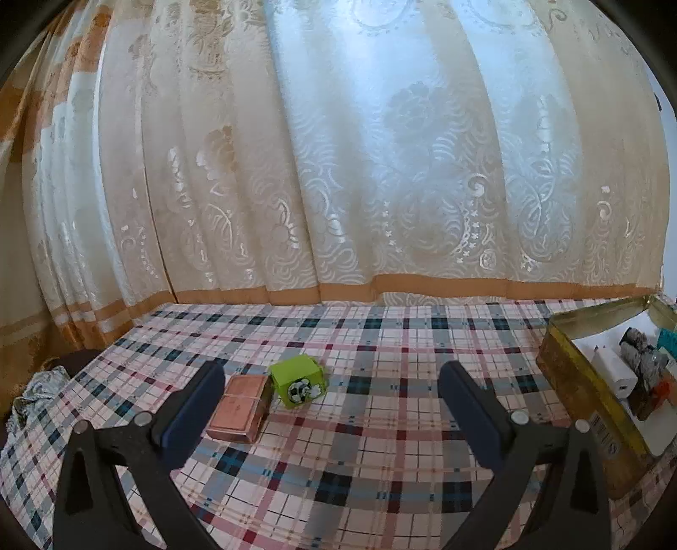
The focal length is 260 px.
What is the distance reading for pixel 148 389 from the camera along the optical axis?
23.4 cm

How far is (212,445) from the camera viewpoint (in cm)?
17.2

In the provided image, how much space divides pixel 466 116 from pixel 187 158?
401 mm

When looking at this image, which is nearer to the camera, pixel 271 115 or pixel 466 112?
pixel 466 112

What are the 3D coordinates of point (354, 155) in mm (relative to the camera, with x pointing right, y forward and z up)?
(30, 302, 172)

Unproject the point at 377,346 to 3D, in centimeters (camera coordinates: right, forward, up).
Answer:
(5.1, 27.9, -6.3)

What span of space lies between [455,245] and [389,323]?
13.6cm

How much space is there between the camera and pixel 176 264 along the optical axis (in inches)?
16.73

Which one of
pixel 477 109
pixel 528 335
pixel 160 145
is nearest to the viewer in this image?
pixel 477 109

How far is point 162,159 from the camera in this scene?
1.087ft

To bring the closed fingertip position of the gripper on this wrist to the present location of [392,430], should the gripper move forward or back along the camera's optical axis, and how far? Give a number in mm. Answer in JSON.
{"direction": "forward", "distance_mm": 47}

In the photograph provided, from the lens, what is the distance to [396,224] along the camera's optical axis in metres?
0.336

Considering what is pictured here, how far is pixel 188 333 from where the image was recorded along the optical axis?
0.351 m

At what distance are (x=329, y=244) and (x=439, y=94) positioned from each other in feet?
0.801

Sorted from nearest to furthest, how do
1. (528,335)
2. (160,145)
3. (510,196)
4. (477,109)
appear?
1. (477,109)
2. (528,335)
3. (510,196)
4. (160,145)

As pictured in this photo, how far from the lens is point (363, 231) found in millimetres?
339

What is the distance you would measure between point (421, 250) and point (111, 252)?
1.947 ft

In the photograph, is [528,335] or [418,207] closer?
[528,335]

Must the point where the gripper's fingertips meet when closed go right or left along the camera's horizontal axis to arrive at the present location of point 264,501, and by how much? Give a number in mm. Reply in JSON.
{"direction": "left", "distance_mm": 45}

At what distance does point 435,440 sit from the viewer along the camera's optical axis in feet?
0.524

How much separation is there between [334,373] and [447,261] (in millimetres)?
213

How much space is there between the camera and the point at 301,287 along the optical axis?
1.267 feet

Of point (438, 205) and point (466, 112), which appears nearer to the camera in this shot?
point (466, 112)

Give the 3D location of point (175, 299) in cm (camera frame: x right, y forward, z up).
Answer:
(-32.5, 47.2, -2.1)

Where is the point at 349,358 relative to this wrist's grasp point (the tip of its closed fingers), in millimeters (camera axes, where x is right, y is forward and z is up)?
(19, 135, -38)

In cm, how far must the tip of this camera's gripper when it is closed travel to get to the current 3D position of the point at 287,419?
10.8

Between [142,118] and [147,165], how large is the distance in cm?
9.8
